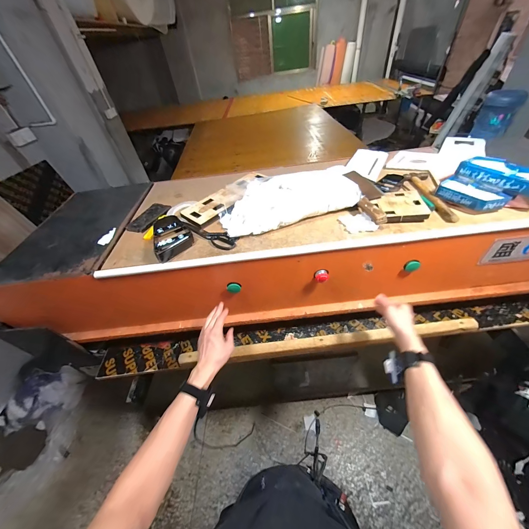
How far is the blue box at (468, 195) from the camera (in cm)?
65.0
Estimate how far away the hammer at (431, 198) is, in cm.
70.2
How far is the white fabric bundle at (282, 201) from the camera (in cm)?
67.0
